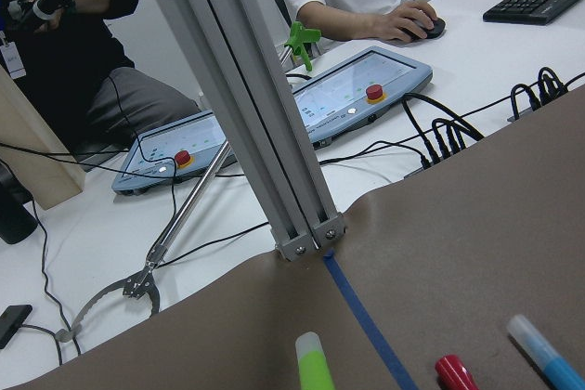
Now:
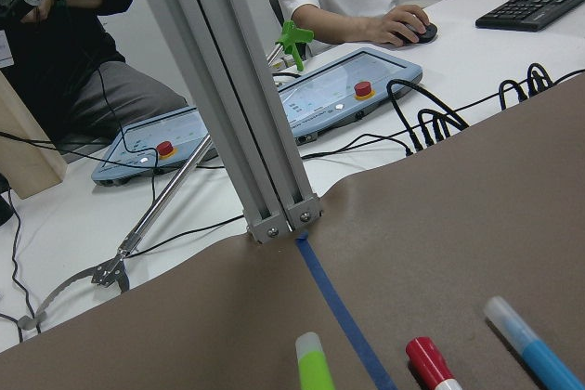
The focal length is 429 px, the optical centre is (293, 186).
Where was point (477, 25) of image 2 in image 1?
[485, 19]
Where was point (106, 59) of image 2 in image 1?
[116, 66]
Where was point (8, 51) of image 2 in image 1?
[20, 62]
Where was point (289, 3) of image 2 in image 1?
[294, 0]
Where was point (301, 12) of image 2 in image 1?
[306, 10]
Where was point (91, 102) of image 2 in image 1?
[105, 110]
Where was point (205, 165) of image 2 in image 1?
[224, 174]
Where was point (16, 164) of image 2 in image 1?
[38, 177]
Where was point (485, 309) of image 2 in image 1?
[507, 326]
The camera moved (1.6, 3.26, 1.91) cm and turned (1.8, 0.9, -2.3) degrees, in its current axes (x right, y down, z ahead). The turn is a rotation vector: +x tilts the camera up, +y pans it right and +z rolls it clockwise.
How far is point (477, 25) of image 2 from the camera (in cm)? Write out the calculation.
Same point in image 1: (485, 19)
Lens distortion: small
Corrected for the turn = (485, 19) rotated by (-1.8, -0.9, 2.3) degrees = (481, 43)
Disparity in y = 43 - 25 = 18 px
Pixels from centre = 43 - 186 = -143 px
Depth = (focal length · move down - pixels from centre · move ahead) / disparity = (429 · 3.26 - (-143) · 1.91) / 18 = (1398.54 - (-273.13)) / 18 = 1671.67 / 18 = 92.9 cm
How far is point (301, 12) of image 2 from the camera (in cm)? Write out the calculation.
Same point in image 1: (306, 10)
Lens distortion: small
Corrected for the turn = (306, 10) rotated by (-1.8, -0.9, 2.3) degrees = (306, 26)
Disparity in y = 26 - 12 = 14 px
Pixels from centre = 26 - 186 = -160 px
Depth = (focal length · move down - pixels from centre · move ahead) / disparity = (429 · 3.26 - (-160) · 1.91) / 14 = (1398.54 - (-305.6)) / 14 = 1704.14 / 14 = 121.7 cm
